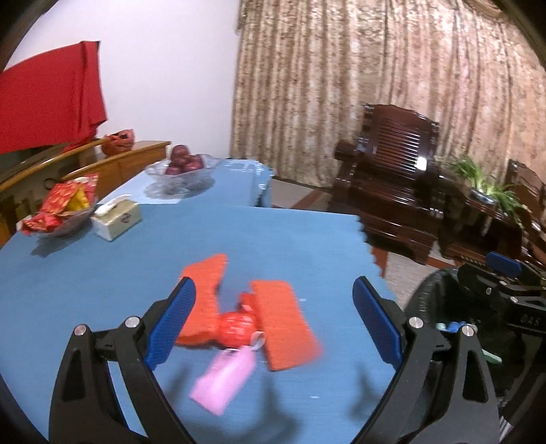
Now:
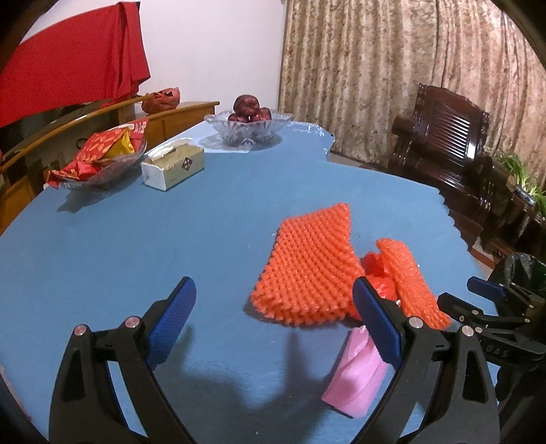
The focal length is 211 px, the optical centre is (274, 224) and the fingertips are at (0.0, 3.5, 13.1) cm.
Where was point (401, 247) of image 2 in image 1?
[276, 285]
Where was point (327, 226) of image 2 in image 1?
[204, 273]
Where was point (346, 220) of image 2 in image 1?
[218, 268]
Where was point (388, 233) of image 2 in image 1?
[280, 270]
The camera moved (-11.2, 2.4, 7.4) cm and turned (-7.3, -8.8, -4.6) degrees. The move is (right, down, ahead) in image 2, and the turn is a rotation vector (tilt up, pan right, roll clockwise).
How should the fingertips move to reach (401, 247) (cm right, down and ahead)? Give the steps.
In image 1: (276, 285)
Lens distortion: too large to triangulate
Depth by eye ≈ 22.2 cm
Right of the camera ≈ 15.4 cm
Down from the camera ≈ 2.8 cm
From the fingertips = (right, down, depth) - fingertips = (15.4, 2.8, 22.2) - (0.0, 3.5, 13.1) = (15.4, -0.7, 9.1) cm
Would closing now pinch that exact spot? no
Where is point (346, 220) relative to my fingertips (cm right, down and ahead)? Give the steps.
In image 1: (218, 268)
Lens distortion: small
Without the rotation = (218, 268) rotated by (7.3, 8.8, 4.6) degrees = (250, 237)
Parallax in x = 250 - 346 = -96 px
Pixels from centre = 250 - 274 = -24 px
Depth = (focal length * move right - pixels from centre * move ahead) / parallax = (211 * (-11.2) - (-24) * 7.4) / (-96) = (-2363.2 - (-177.6)) / (-96) = -2185.6 / (-96) = 22.8 cm
Right of the camera ≈ 8.0 cm
Down from the camera ≈ -0.5 cm
From the fingertips = (right, down, depth) - fingertips = (8.0, -0.5, 22.8) - (0.0, 3.5, 13.1) = (8.0, -4.0, 9.7) cm
Would closing now pinch that exact spot? no
